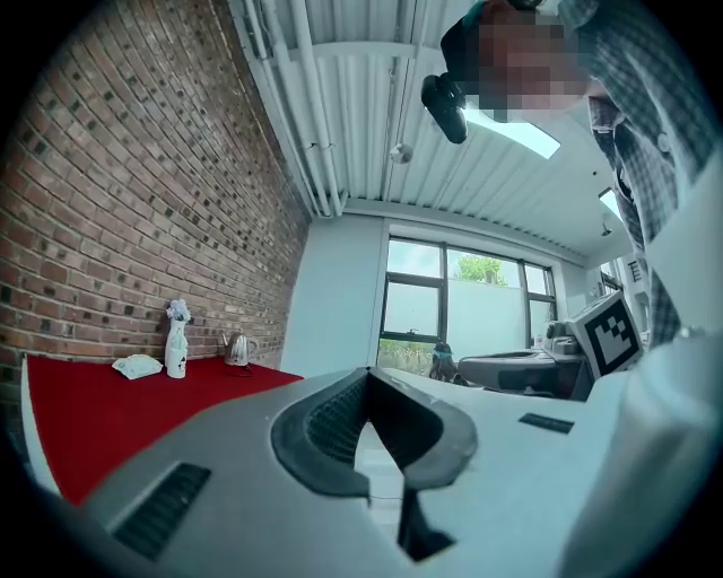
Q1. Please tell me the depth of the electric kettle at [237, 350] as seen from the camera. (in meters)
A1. Approx. 0.90 m

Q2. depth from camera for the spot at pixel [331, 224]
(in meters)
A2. Approx. 2.32 m

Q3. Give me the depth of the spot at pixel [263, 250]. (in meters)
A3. Approx. 1.34 m

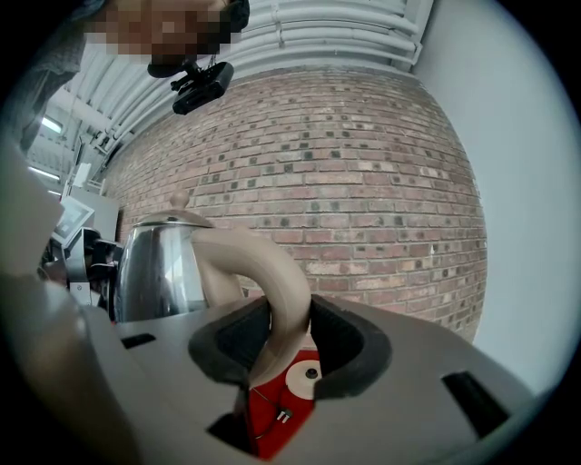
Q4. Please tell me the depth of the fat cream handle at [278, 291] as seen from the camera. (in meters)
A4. Approx. 0.09 m

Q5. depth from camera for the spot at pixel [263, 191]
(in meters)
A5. Approx. 0.55 m

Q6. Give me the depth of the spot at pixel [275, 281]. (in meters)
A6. Approx. 0.09 m

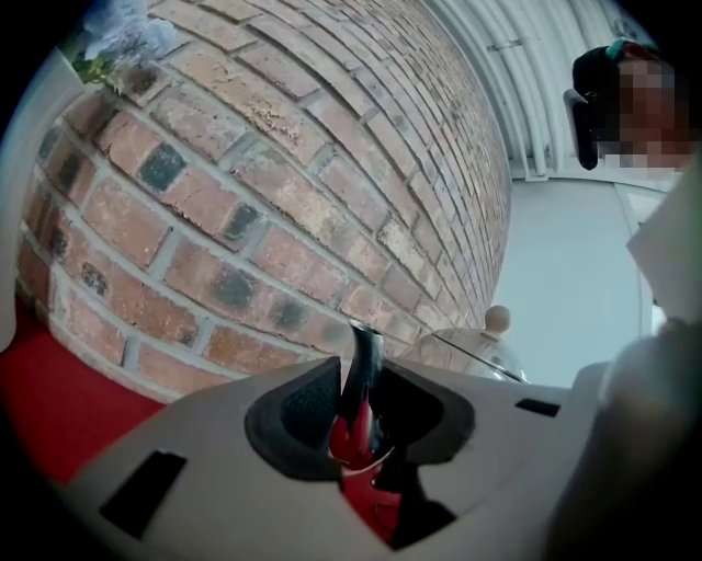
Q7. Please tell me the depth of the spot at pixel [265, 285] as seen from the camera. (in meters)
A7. Approx. 0.16 m

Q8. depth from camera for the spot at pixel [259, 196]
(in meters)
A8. Approx. 0.14 m

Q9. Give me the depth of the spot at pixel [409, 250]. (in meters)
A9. Approx. 0.28 m

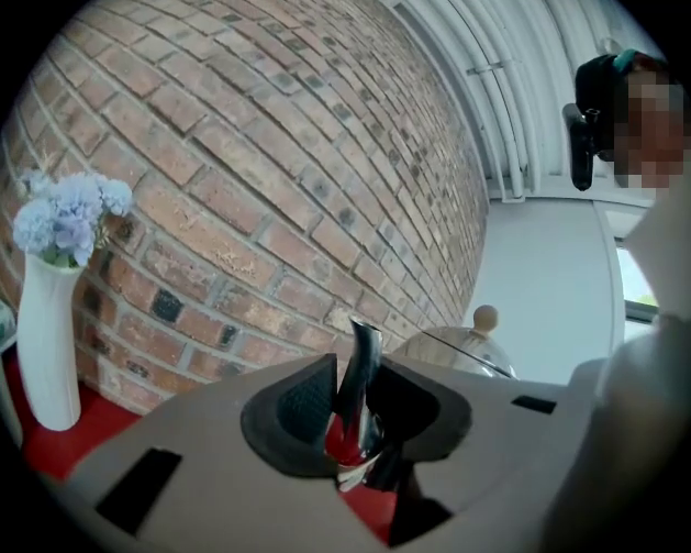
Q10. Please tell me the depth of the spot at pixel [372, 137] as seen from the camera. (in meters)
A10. Approx. 0.32 m

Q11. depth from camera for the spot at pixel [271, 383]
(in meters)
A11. Approx. 0.07 m

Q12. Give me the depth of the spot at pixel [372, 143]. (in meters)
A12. Approx. 0.32 m

